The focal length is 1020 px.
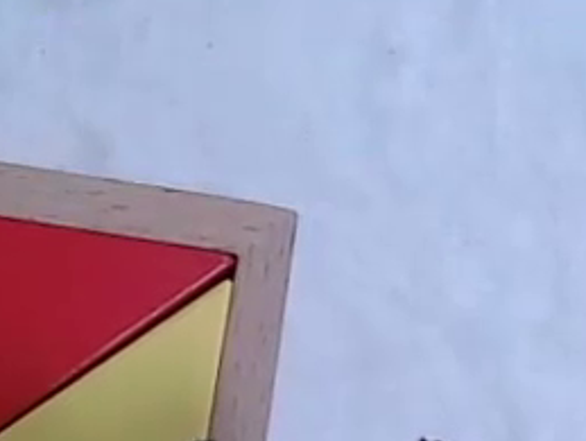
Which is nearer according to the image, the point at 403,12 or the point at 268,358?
the point at 268,358

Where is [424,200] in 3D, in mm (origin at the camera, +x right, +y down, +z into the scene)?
(24, -4, 189)

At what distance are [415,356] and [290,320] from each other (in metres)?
0.02

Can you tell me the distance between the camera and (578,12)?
0.668 ft

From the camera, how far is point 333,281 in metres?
0.18

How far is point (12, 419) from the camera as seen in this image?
16.1 cm

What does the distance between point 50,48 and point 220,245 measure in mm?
50

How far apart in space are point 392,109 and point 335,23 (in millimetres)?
20

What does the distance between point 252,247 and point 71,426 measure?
4.2 cm

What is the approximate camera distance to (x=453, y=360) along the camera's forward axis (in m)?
0.18

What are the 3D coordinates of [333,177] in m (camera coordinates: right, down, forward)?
(0.007, -0.008, 0.188)

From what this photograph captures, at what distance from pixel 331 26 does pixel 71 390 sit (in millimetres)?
84

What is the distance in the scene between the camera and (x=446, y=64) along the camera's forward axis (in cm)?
19.7

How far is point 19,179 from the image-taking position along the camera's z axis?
6.89 inches

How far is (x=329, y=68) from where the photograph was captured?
0.19m

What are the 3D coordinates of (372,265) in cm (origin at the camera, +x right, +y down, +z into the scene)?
(1.4, 0.8, 18.4)

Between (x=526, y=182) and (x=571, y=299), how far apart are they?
24 millimetres

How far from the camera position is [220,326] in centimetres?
16.9

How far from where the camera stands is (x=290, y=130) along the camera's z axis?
19.0cm
